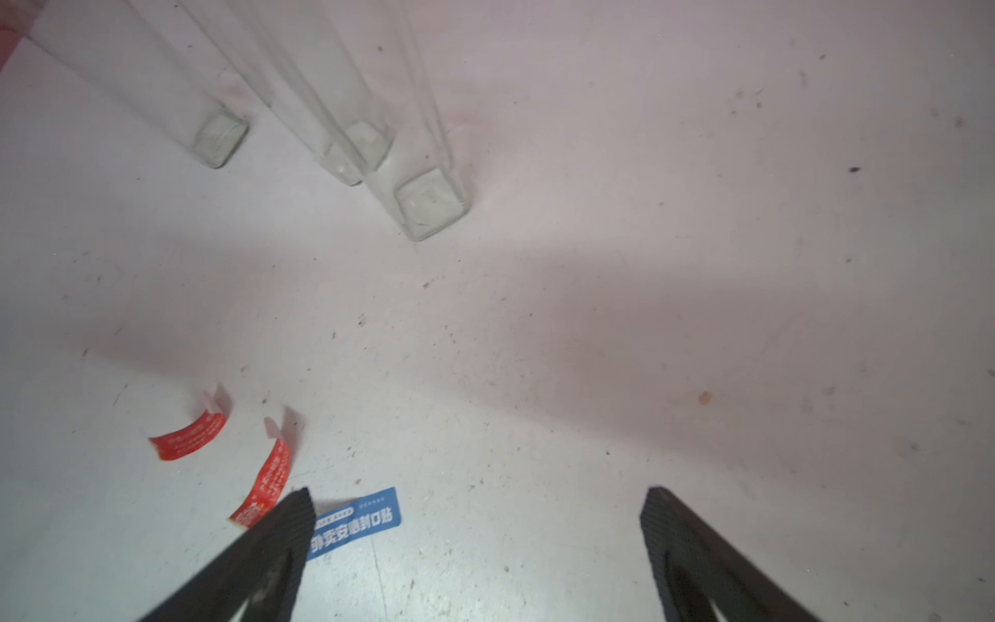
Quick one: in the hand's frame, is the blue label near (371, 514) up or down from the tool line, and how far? The up/down move of the end effector in its own frame that lines it up with the blue label near (371, 514) is 120 mm down.
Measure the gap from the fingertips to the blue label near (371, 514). The fingertips are 162 mm from the blue label near (371, 514).
